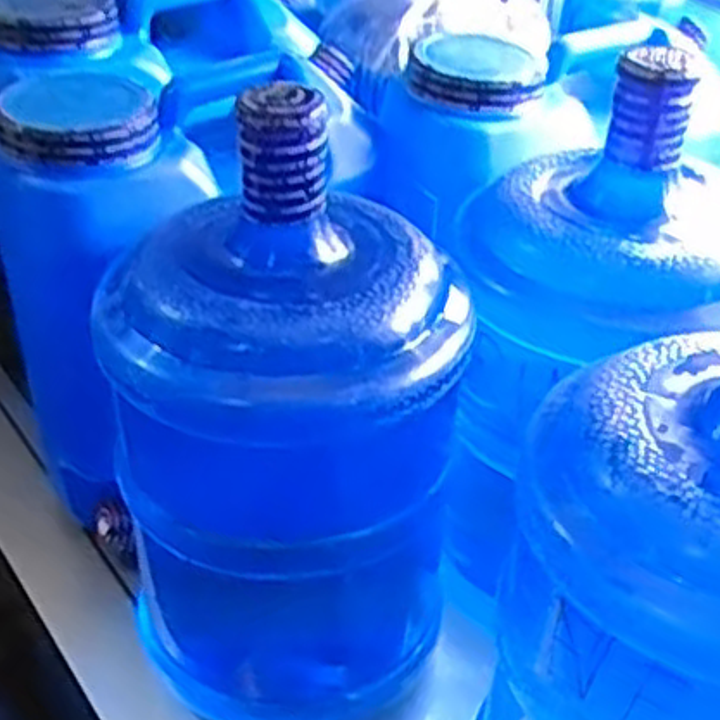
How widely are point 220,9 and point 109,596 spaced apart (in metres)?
0.623

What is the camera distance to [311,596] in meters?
0.832

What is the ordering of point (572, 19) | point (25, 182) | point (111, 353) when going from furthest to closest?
point (572, 19), point (25, 182), point (111, 353)

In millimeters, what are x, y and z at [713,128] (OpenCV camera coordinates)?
(337, -217, 1045)

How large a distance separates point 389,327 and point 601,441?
0.590 ft

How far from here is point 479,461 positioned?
835 millimetres

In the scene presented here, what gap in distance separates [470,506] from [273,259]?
0.271 metres

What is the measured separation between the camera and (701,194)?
800 mm

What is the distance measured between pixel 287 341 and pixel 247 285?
0.218 feet

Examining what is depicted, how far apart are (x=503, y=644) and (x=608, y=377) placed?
7.67 inches

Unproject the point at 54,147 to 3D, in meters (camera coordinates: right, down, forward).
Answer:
(-0.229, -0.157, 0.823)

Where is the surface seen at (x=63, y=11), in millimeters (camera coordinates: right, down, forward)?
(-281, -327, 1056)

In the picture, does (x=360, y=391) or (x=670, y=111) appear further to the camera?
(x=670, y=111)

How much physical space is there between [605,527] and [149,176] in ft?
1.637

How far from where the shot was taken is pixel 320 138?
67.8 cm

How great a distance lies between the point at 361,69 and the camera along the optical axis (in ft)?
3.708

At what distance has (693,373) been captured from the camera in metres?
0.619

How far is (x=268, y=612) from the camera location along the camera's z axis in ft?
2.707

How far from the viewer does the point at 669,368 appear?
0.624 meters

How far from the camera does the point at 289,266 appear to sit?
71.8cm

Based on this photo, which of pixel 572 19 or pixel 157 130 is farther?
pixel 572 19

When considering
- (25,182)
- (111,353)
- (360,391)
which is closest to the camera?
(360,391)

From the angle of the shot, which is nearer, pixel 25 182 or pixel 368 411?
pixel 368 411
